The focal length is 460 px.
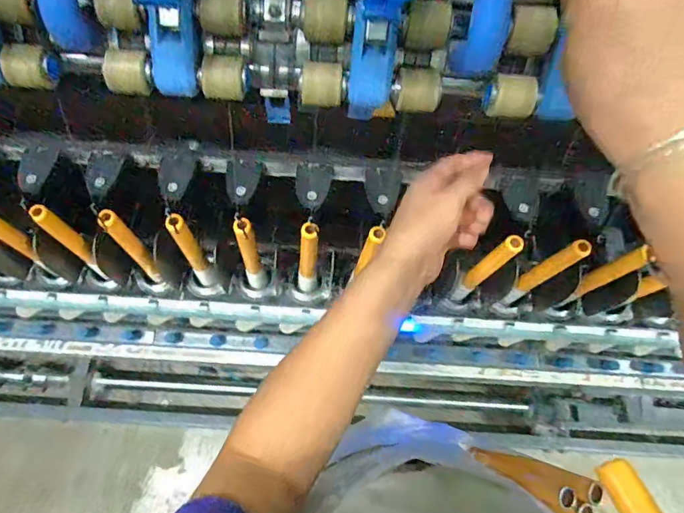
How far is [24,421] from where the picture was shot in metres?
1.166

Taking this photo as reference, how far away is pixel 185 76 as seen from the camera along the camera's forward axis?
1.063ft

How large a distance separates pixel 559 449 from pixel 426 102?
1.164 m

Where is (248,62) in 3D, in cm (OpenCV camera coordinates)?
(-7.0, -14.3, 33.8)

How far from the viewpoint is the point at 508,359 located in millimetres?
764

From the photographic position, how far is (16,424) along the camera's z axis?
1.162 m

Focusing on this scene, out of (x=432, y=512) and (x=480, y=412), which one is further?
(x=480, y=412)

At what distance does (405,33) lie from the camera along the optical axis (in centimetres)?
31.2

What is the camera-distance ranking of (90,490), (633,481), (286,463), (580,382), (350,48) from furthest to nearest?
(90,490), (580,382), (286,463), (350,48), (633,481)

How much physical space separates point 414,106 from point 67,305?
557 mm

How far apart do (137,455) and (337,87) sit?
4.101 feet

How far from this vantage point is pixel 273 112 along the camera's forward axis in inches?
15.35

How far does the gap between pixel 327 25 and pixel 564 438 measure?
1.215 m

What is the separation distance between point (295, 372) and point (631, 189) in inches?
10.07

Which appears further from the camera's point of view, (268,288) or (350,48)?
(268,288)

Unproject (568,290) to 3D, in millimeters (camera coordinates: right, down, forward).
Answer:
(290, 44, 615)

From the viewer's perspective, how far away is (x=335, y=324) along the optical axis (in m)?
0.374

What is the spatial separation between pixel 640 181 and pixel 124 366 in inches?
50.04

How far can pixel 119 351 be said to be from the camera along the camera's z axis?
0.873 meters

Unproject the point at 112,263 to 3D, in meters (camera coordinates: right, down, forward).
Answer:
(-0.303, 0.009, 0.584)

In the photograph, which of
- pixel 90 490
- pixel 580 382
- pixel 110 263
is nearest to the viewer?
pixel 110 263

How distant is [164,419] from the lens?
1.238 m

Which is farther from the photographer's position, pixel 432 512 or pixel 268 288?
pixel 268 288
